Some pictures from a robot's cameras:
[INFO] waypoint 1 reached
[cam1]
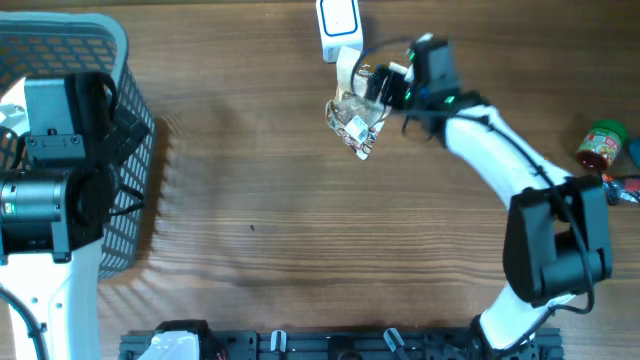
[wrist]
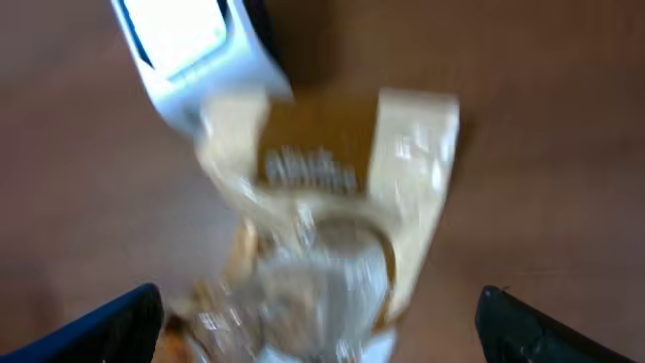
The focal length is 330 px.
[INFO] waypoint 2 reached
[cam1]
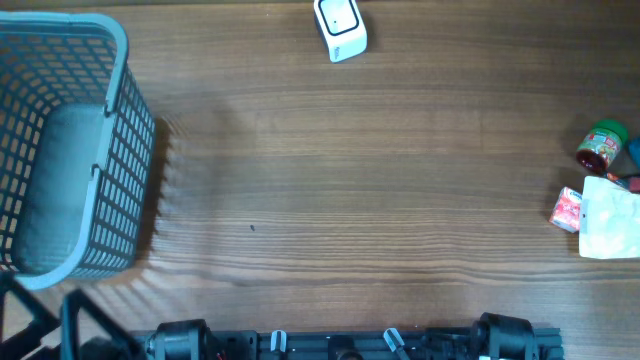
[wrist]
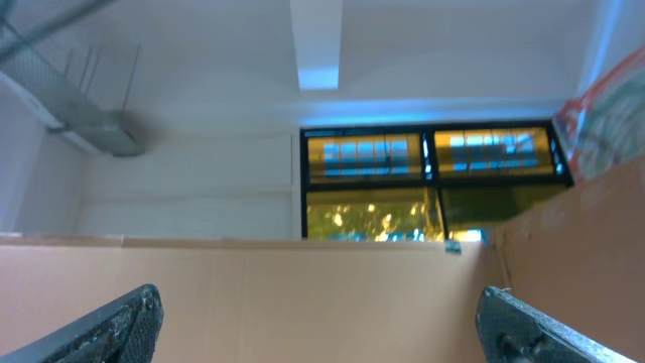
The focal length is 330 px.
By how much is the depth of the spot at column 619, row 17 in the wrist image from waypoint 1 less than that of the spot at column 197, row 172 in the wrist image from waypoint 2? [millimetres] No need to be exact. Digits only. 2675
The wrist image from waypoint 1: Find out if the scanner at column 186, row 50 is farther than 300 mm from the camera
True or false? false
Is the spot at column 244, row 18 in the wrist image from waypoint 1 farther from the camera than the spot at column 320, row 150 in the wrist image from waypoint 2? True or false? false
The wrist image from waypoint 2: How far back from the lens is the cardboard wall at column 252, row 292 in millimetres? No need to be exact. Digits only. 925
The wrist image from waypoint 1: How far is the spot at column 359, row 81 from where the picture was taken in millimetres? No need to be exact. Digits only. 220
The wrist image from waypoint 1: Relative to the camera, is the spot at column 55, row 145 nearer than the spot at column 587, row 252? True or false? false
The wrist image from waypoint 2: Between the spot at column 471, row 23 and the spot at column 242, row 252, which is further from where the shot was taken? spot at column 471, row 23
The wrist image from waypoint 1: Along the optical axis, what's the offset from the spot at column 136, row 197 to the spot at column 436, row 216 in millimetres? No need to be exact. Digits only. -104
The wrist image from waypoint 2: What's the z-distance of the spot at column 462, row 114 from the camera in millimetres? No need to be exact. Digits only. 2874
